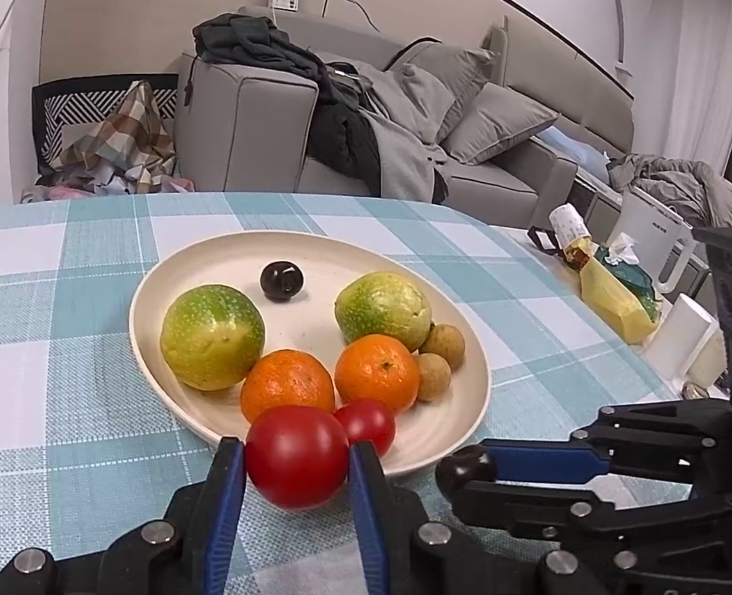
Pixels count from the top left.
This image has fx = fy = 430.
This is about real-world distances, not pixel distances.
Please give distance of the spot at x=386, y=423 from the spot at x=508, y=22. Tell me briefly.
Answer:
I'd say 220.6 cm.
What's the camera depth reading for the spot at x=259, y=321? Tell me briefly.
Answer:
I'd estimate 18.1 cm.
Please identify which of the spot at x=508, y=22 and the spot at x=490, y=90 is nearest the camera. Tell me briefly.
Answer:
The spot at x=490, y=90 is closer to the camera.
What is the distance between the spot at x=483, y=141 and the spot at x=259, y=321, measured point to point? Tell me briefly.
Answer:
Around 144.6 cm, point to point.
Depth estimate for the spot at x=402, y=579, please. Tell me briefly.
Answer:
Estimated at 6.8 cm.
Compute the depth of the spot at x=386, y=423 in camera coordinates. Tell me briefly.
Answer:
Approximately 17.2 cm.
